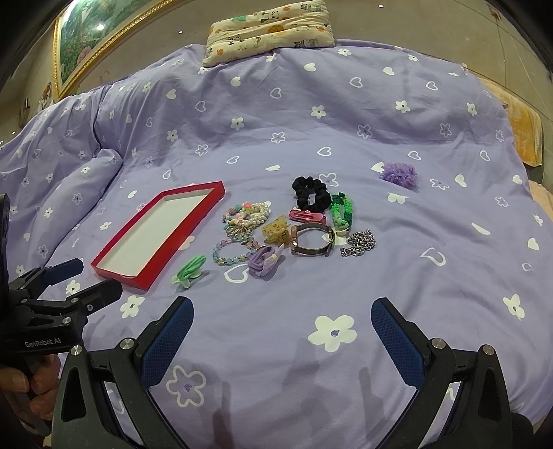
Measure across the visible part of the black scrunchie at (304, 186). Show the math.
Real span ≈ 5.1 cm
Edge pixels: (297, 198), (326, 190)
Span in pixels = √((326 - 297)² + (198 - 190)²) = 30 px
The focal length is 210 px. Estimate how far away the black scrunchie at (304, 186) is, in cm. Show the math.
Distance from the camera = focal length · real span / span in pixels = 210 · 5.1 / 30 = 35.7 cm
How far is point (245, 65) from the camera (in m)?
0.517
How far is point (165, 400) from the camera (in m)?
0.128
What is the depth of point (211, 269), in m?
0.273
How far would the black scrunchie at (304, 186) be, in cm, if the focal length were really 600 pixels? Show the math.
Distance from the camera = focal length · real span / span in pixels = 600 · 5.1 / 30 = 102.0 cm
